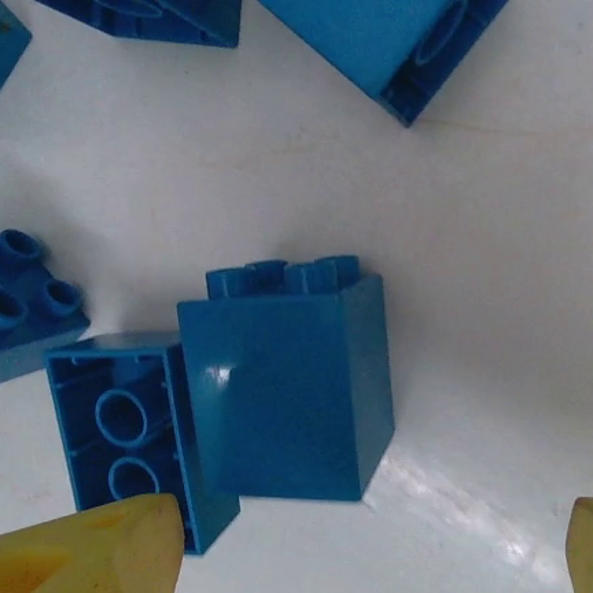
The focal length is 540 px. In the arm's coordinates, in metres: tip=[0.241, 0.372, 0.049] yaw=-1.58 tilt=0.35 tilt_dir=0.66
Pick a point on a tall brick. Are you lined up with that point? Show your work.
Tall brick: at (284, 390)
Where the gripper would land: (407, 447)
Gap right in the image ~ -0.017 m
Gap up in the image ~ 0.022 m
Image right, in the arm's axes = (cos(yaw), sin(yaw)) = (cos(-1.58), sin(-1.58)) = (-0.009, -1.000)
Image up, in the arm's axes = (-sin(yaw), cos(yaw)) = (1.000, -0.009)
Move = gap right * image right + gap up * image up = -0.017 * (-0.009, -1.000) + 0.022 * (1.000, -0.009) = (0.022, 0.017) m
Goal = tip + move = (0.241, 0.372) + (0.022, 0.017) = (0.263, 0.389) m
Length of the move = sqrt(0.022**2 + 0.017**2) = 0.028 m
Lined up (within 0.02 m)? 0.028 >= 0.02, so no
